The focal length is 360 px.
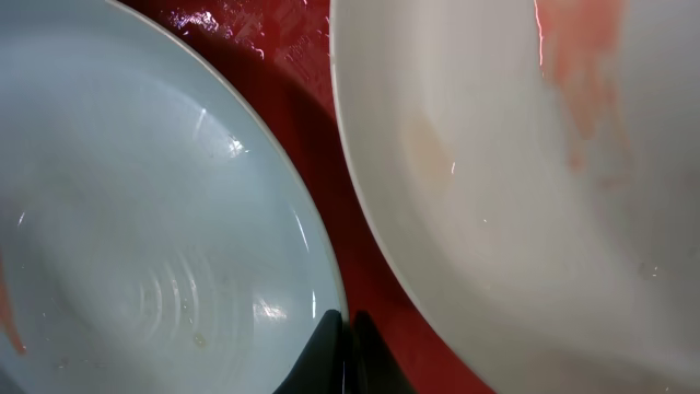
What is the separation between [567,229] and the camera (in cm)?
9.0

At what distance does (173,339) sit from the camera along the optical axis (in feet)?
0.410

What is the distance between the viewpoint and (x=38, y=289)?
0.450 feet

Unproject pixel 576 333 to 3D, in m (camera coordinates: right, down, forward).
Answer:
(0.061, 0.037, 0.094)

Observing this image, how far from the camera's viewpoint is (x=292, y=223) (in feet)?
0.330

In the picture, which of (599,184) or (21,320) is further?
(21,320)

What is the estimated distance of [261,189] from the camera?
10.2 cm

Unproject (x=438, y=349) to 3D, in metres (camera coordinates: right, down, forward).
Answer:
(0.027, 0.046, 0.105)

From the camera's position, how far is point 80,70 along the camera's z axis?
0.107 metres

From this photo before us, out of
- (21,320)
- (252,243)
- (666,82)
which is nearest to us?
(666,82)

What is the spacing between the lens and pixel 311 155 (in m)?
0.100

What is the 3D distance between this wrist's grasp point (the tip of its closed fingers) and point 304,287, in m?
0.017

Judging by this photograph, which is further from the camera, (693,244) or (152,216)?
(152,216)

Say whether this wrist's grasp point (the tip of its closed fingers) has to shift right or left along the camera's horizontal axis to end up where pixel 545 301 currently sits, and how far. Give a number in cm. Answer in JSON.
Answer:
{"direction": "right", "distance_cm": 5.3}

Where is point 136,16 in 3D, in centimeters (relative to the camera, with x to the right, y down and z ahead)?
(-5.8, -4.9, 9.6)

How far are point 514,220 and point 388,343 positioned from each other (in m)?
0.052

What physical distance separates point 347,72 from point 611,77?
6.1cm

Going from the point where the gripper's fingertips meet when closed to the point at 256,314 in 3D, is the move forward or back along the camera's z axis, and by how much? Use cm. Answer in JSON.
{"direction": "forward", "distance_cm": 1.9}

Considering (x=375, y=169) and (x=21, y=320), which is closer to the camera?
(x=375, y=169)

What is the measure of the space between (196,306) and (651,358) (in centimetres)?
13.3

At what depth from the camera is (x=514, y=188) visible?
8.9 centimetres

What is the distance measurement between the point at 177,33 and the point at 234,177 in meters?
0.044

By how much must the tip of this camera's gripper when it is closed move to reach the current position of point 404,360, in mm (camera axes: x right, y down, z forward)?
(18, 16, 14)

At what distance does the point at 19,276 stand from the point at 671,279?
0.215m

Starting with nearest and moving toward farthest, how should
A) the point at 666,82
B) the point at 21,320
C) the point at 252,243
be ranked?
1. the point at 666,82
2. the point at 252,243
3. the point at 21,320

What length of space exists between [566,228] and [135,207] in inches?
5.08

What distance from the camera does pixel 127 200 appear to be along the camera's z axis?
0.384 ft
